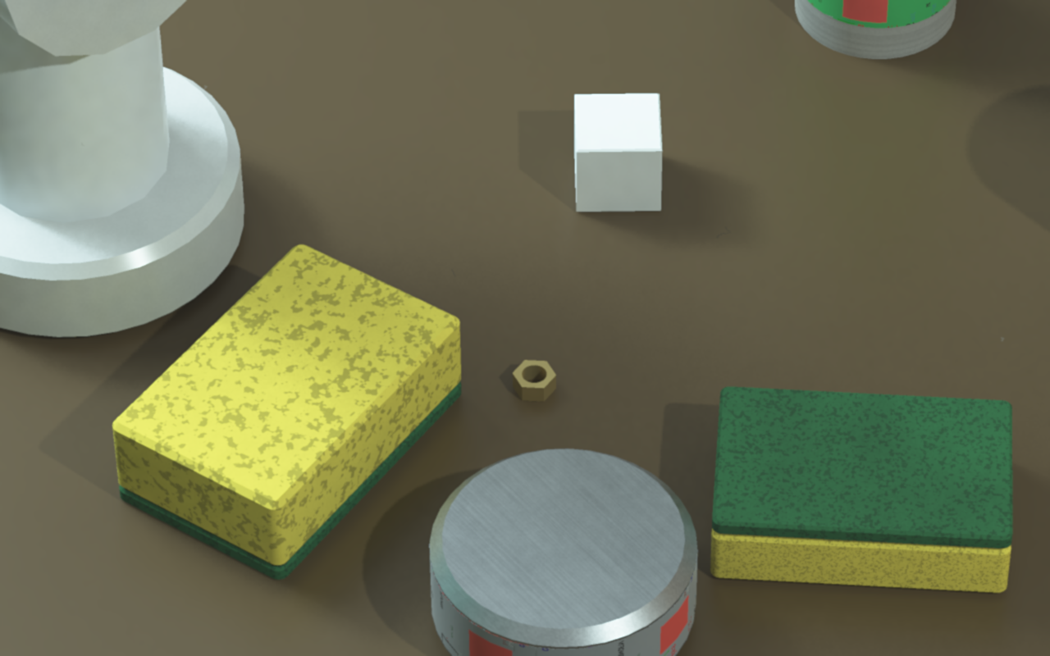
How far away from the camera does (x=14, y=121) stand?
1.436 m

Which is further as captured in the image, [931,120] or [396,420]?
[931,120]

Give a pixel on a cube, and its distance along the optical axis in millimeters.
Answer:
(618,152), 1497 millimeters

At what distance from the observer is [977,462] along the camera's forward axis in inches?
54.79

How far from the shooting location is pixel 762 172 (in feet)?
5.025

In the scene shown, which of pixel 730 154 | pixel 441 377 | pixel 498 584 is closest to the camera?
pixel 498 584

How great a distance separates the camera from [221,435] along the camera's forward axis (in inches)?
54.77

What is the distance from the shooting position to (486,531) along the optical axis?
1.362 metres

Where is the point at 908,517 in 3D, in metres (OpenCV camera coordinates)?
(0.123, 0.061, 1.375)

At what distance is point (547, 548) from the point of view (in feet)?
4.453

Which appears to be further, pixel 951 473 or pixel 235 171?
pixel 235 171

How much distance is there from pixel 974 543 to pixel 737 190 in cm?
20.5

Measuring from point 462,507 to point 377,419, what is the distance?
2.08 inches

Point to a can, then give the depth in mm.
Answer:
[563, 560], 1354 mm

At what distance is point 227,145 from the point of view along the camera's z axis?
1492 mm

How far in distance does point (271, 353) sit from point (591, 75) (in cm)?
21.2

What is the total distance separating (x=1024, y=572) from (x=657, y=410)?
139mm

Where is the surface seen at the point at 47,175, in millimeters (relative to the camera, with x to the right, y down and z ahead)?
(-161, -52, 1450)

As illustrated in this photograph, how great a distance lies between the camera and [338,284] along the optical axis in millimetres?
1441
